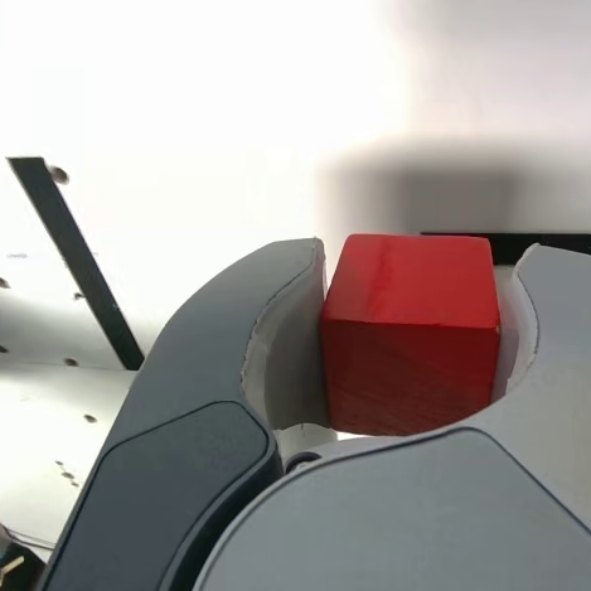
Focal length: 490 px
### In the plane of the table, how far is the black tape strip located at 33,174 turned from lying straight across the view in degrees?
80

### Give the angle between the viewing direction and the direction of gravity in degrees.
43

